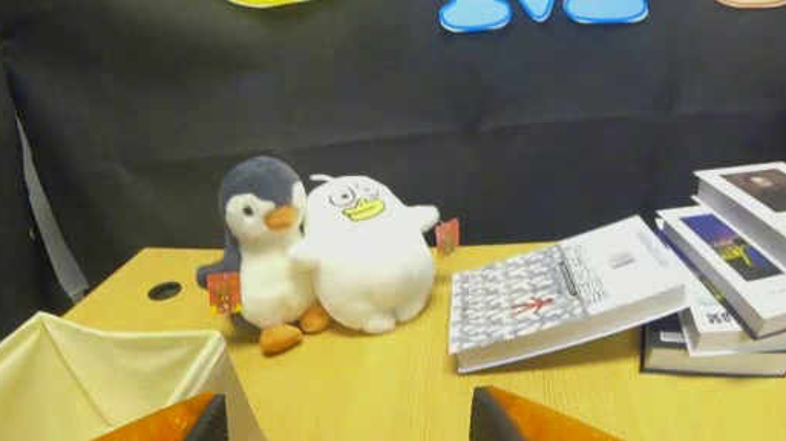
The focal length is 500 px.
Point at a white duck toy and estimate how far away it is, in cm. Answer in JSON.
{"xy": [365, 253], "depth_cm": 54.5}
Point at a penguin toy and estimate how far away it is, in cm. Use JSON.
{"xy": [264, 250], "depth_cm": 55.5}
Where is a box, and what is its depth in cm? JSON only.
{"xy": [74, 383], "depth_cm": 36.9}
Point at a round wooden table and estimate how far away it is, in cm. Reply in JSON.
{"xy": [396, 414], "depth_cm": 43.5}
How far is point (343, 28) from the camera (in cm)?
79.3
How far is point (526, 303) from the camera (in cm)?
48.1
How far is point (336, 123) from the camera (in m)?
0.86
